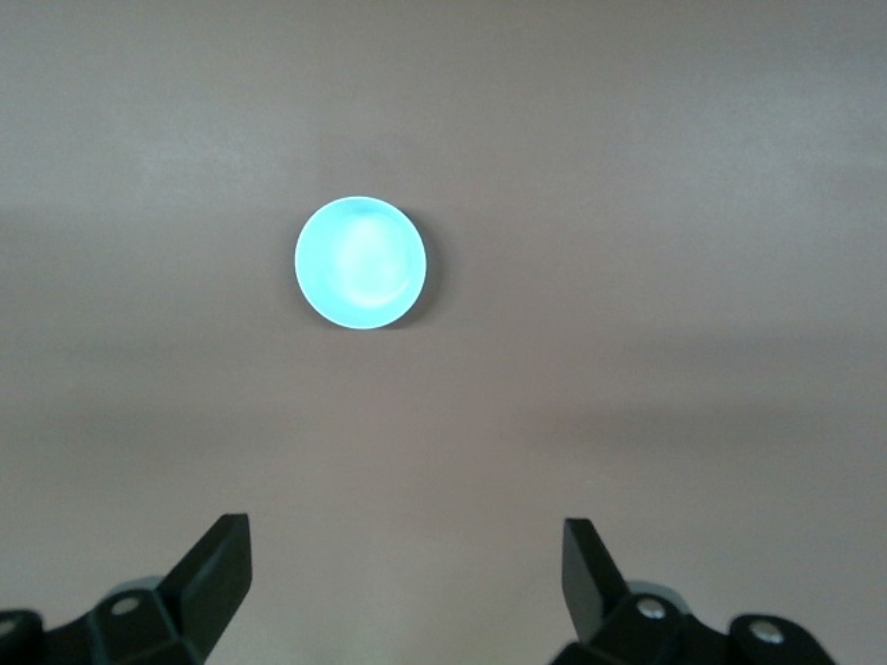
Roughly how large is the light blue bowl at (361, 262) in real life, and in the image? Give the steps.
Real size ≈ 12.2 cm
Opposite edges: (294, 262), (427, 262)
Size in the image = 427 − 294 = 133 px
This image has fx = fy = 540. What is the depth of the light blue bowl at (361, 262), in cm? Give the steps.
Distance from the camera = focal length × real size / size in the image = 540 × 12.2 / 133 = 49.5 cm
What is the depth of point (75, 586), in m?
0.62
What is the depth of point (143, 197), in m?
0.52
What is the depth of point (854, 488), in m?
0.56
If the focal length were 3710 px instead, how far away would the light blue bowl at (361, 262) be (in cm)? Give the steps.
Distance from the camera = focal length × real size / size in the image = 3710 × 12.2 / 133 = 340.3 cm
